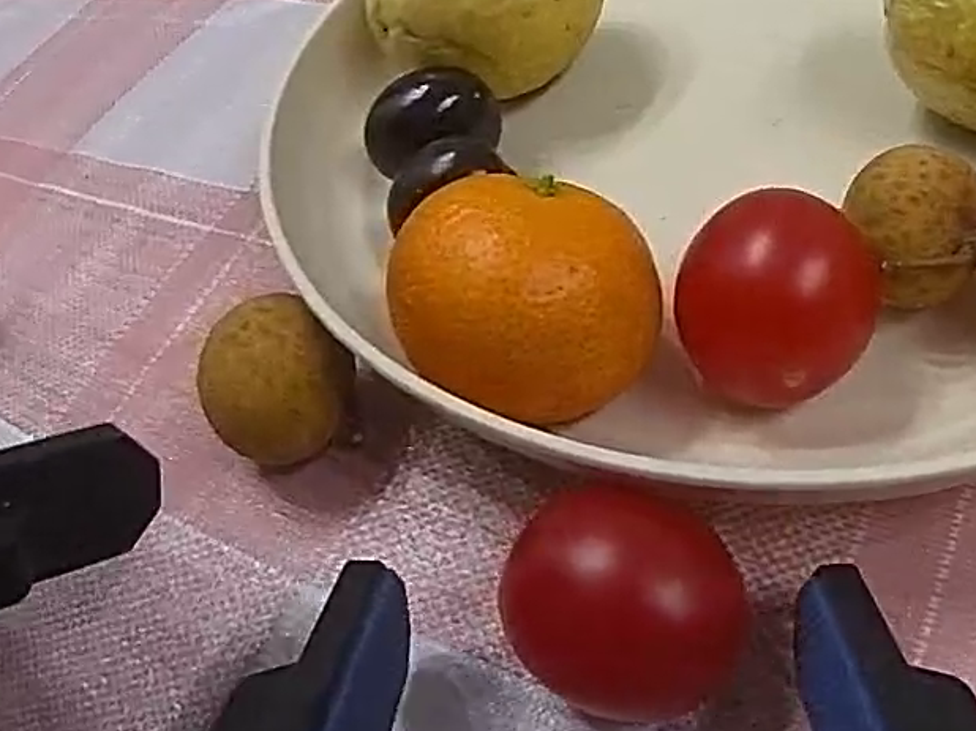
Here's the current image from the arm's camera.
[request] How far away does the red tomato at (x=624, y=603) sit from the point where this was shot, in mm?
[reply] 109 mm.
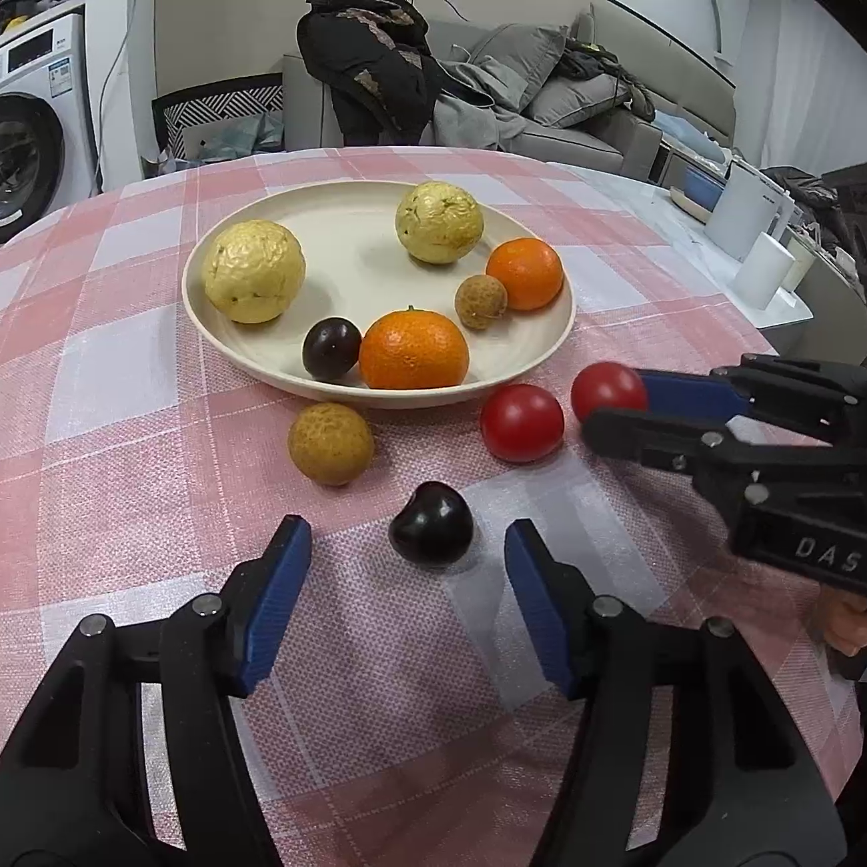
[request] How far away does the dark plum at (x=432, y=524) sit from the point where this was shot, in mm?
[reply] 115 mm.
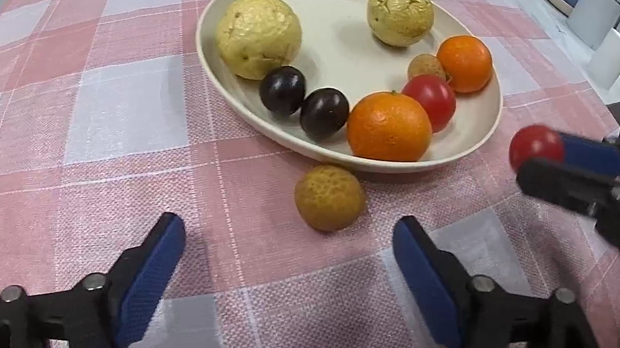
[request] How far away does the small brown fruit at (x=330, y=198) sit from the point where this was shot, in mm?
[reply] 118 mm.
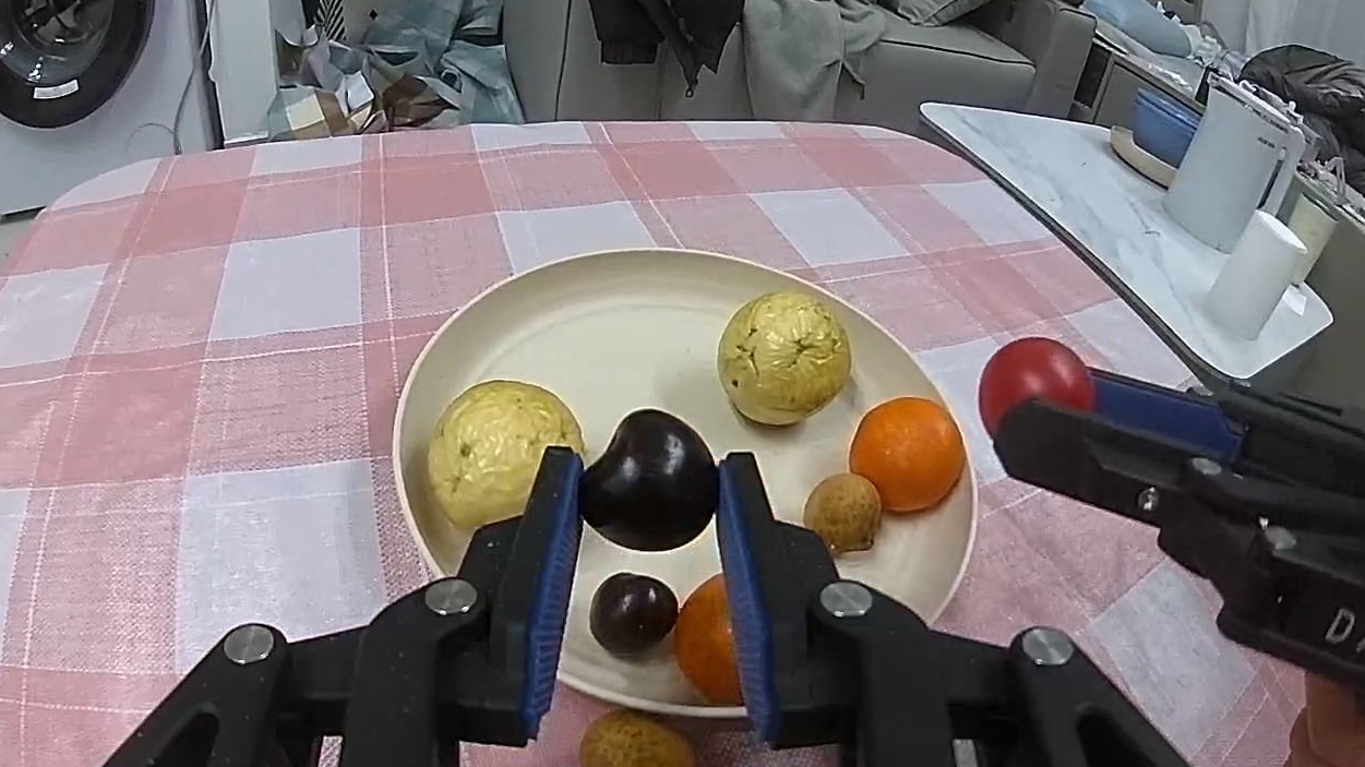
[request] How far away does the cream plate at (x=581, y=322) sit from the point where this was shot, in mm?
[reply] 278 mm.
